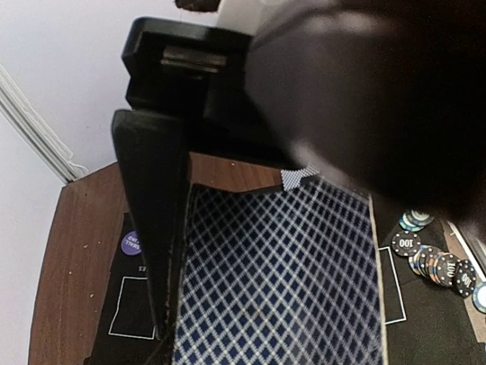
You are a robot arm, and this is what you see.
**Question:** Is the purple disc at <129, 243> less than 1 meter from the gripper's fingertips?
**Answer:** yes

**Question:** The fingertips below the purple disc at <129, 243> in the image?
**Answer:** yes

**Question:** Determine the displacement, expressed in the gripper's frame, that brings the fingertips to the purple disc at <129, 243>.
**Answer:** 20.2 cm to the left, 19.8 cm down, 31.2 cm forward

